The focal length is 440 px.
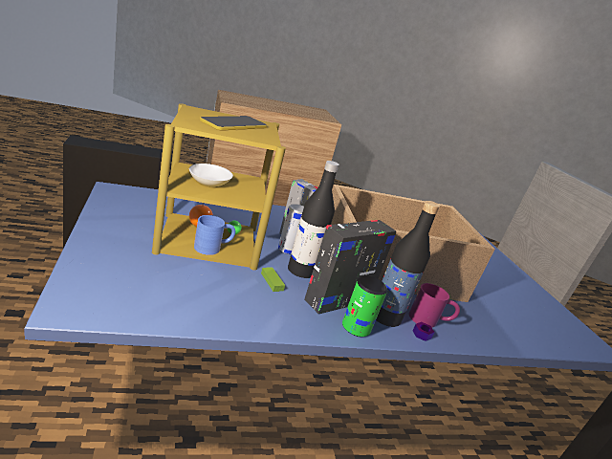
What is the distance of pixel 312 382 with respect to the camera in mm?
2106

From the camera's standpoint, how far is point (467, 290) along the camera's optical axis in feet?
4.03

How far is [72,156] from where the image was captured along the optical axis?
2101mm

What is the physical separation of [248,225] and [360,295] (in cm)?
50.2

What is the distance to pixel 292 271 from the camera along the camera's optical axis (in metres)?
1.15

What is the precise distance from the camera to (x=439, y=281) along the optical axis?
1204 millimetres

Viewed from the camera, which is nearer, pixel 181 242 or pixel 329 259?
pixel 329 259

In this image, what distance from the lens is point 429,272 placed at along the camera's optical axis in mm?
1186

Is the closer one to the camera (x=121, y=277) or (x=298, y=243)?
(x=121, y=277)

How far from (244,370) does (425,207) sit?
141.4cm

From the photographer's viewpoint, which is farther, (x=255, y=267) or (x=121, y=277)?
(x=255, y=267)

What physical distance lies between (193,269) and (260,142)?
0.34 meters

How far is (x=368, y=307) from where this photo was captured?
94.8 centimetres

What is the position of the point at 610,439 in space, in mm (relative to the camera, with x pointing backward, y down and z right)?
(-1731, 768, 1109)

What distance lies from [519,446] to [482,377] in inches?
16.46

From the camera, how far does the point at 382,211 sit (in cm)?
136.7

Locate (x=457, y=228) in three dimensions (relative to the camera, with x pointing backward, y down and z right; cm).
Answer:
(-133.2, -0.4, 43.7)
